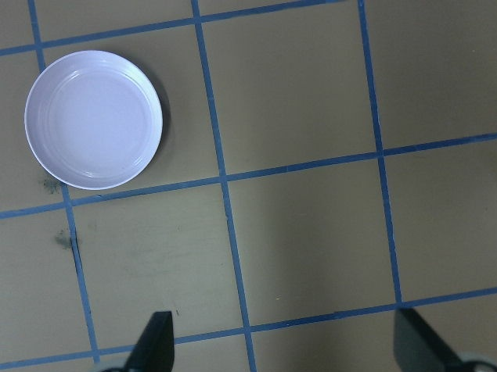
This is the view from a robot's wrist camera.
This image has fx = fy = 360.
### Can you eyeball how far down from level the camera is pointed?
~87°

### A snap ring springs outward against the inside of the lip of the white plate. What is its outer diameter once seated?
~18.8 centimetres

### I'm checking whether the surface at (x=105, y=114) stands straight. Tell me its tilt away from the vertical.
~90°

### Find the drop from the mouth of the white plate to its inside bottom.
~2.1 centimetres

